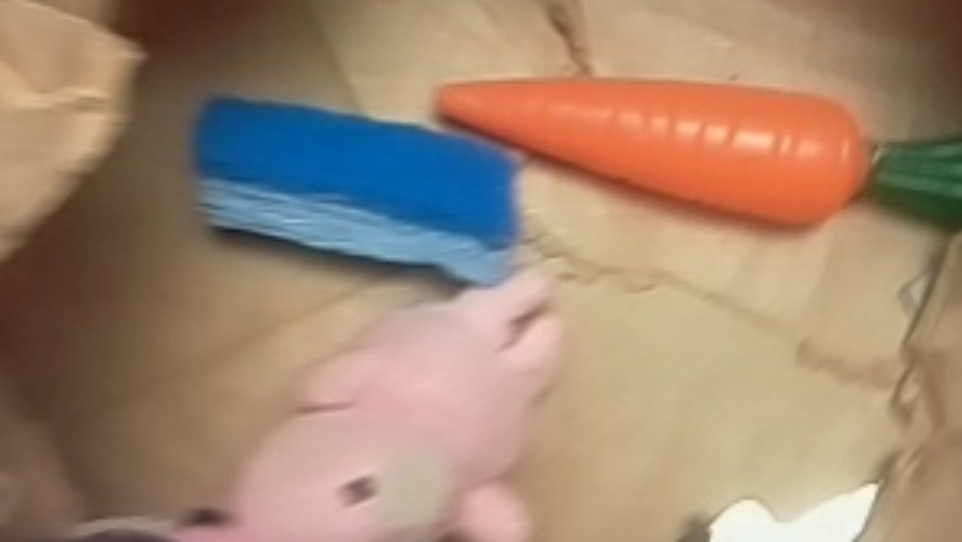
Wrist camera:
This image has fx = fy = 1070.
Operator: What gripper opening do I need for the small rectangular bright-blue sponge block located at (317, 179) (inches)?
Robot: 1.1 inches
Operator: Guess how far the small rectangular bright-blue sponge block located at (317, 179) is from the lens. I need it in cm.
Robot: 21.8 centimeters
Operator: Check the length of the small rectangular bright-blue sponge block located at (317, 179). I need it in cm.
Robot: 6.9 centimeters
